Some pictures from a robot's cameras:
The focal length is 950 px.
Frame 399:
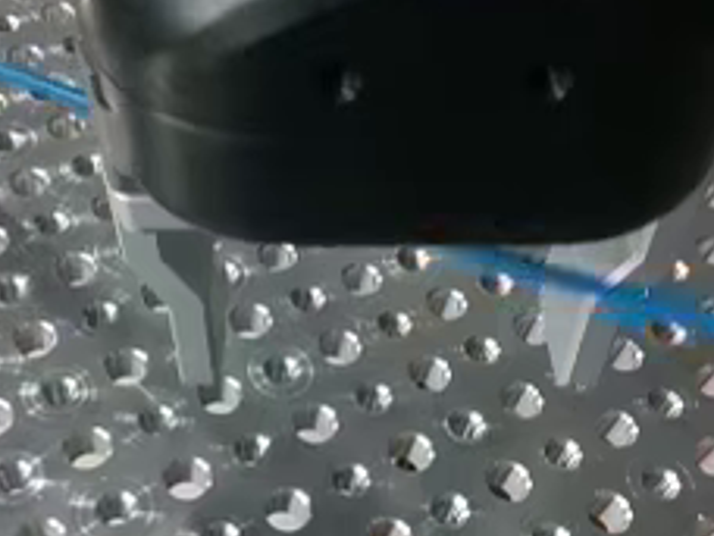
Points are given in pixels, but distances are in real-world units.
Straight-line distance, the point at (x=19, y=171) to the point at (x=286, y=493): 10.2 cm.
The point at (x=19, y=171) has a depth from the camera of 22.2 cm.
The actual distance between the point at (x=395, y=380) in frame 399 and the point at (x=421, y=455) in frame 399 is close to 1.7 cm.
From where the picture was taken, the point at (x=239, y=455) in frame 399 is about 18.4 cm away.
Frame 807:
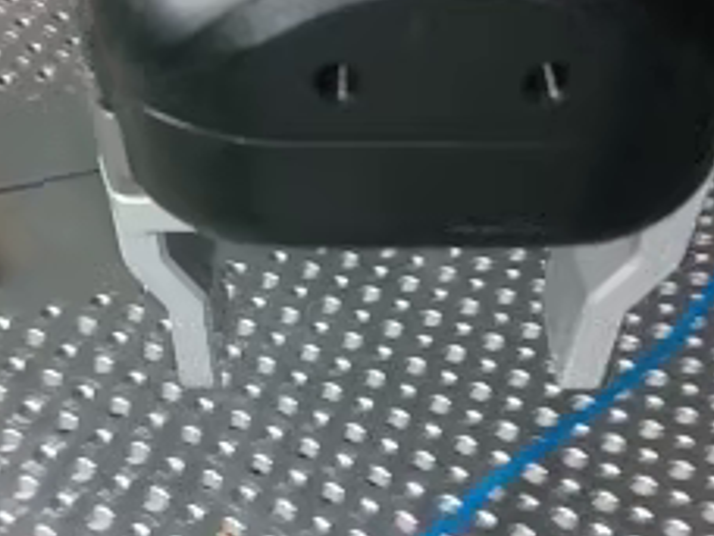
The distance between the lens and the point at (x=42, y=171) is 41.9 cm.
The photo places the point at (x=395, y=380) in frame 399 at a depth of 20.0 cm.
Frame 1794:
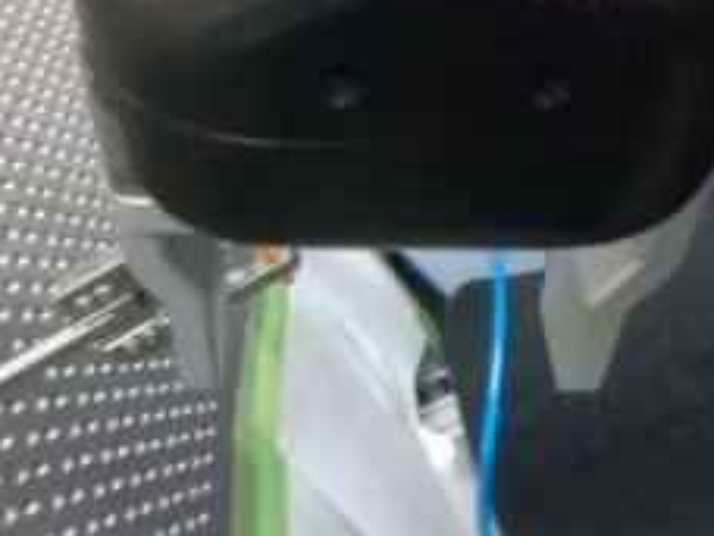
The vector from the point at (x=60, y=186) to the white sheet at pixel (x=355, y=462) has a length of 30.1 cm.
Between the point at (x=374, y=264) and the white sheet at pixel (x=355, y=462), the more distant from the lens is the point at (x=374, y=264).
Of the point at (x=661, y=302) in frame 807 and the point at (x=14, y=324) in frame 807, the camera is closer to the point at (x=14, y=324) in frame 807.
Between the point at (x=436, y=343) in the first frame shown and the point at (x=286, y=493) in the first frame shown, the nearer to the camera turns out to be the point at (x=286, y=493) in the first frame shown.
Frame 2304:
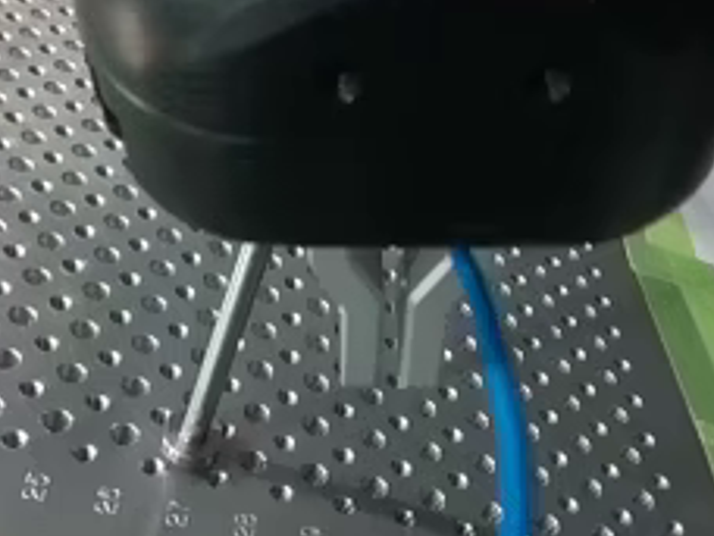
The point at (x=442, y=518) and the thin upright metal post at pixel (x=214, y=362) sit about 9.3 cm from each other.
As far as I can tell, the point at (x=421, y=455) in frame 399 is 19.3 cm from the camera.
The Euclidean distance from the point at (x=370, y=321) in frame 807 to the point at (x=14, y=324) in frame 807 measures 14.4 cm.
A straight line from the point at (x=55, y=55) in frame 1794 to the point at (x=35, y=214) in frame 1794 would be 14.4 cm long.
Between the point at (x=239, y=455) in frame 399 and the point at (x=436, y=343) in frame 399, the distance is 5.1 cm.
